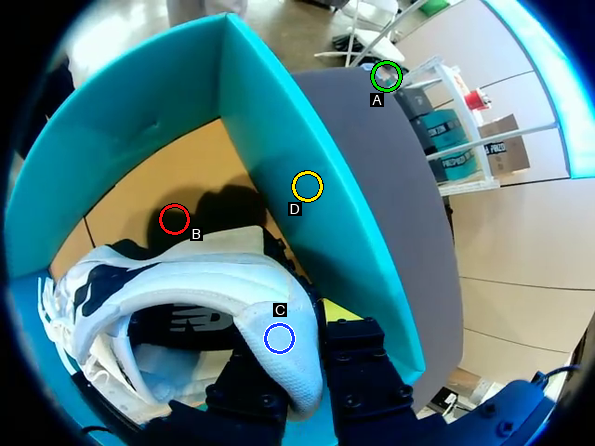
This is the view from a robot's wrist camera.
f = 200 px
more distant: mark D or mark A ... Mark A
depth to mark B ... 6.4 inches
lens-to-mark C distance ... 2.5 inches
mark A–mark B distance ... 62.7 inches
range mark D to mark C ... 3.0 inches
